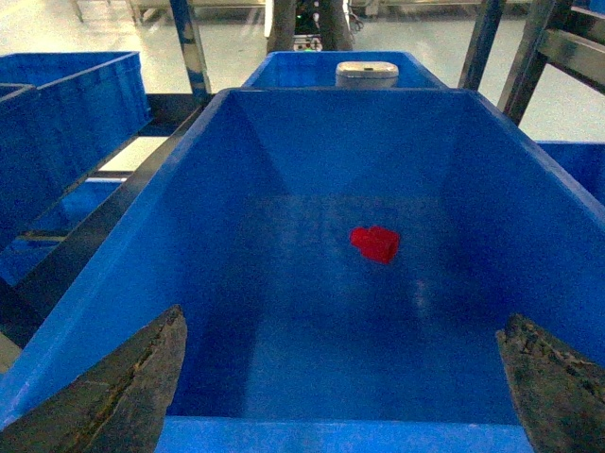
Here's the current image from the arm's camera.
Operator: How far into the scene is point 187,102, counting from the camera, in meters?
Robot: I'd estimate 0.979m.
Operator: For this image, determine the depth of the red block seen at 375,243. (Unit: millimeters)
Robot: Somewhere near 477mm.
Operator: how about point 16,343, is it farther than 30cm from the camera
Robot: Yes.
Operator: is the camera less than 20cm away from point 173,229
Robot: No.
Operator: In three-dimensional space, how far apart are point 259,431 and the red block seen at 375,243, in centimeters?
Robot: Around 34.8cm, point to point.
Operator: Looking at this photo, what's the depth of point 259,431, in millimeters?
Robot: Depth: 151mm.
